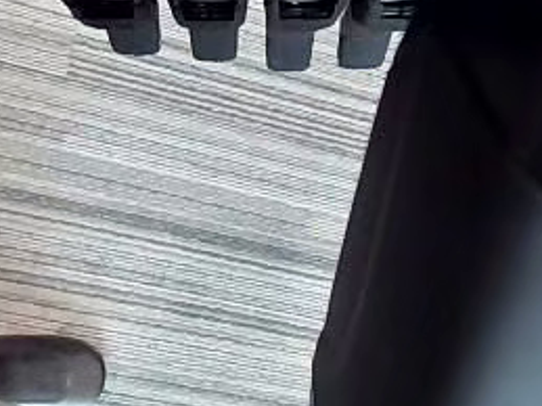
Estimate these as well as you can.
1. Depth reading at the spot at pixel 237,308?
57.4 cm.
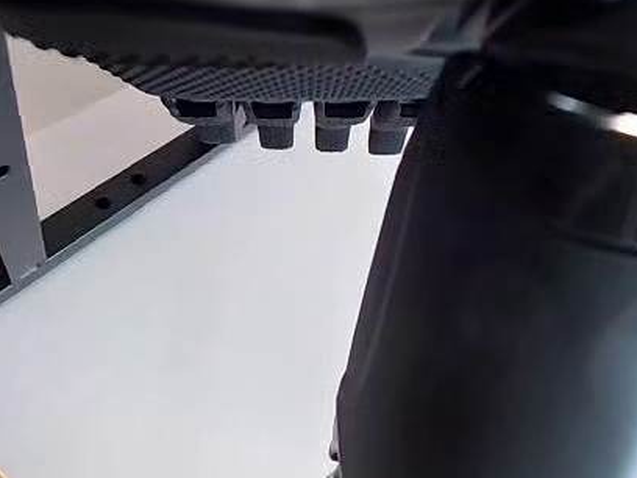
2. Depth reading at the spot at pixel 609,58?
4.4 cm.
